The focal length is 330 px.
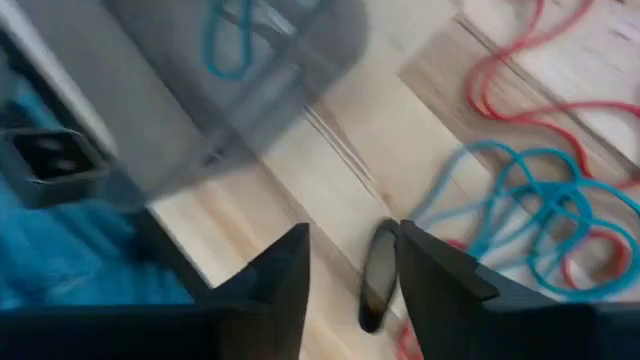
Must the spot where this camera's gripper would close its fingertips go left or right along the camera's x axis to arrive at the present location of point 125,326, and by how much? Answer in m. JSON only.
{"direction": "left", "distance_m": 0.032}

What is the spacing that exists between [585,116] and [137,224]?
0.909ft

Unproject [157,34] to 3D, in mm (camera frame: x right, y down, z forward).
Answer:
(-107, -93, 205)

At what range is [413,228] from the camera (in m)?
0.097

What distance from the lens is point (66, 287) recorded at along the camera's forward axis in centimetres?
40.0

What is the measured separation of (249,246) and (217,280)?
0.128ft

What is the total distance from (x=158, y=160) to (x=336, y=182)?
9.7 centimetres

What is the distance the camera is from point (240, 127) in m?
0.195

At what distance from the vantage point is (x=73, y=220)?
1.351 ft

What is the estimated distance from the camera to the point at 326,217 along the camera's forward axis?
0.187 meters

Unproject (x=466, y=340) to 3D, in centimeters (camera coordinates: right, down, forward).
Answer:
(2.7, 3.1, 6.2)

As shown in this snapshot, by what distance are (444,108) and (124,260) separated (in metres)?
0.440

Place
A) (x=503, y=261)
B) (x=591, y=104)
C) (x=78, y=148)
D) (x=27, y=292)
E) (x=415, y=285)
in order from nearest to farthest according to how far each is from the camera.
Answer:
(x=415, y=285), (x=591, y=104), (x=503, y=261), (x=78, y=148), (x=27, y=292)

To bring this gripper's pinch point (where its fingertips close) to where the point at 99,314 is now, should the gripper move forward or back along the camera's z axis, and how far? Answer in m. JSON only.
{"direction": "back", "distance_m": 0.076}

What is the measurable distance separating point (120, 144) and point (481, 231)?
7.09 inches

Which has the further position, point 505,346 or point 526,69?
point 526,69

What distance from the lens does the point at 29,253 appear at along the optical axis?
41.2 cm

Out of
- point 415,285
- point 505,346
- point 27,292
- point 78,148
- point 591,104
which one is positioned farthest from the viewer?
point 27,292

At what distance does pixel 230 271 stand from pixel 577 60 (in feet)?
0.719

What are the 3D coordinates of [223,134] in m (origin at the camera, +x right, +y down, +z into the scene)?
(-0.063, -0.028, 0.200)

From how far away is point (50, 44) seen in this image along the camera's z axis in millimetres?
163

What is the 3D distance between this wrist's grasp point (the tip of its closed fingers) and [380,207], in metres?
0.069

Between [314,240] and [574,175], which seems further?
[314,240]

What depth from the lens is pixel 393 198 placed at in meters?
0.172

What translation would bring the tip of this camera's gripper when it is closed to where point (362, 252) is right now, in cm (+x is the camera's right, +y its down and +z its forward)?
(1.0, 2.2, 7.4)

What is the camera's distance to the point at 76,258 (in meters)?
0.408
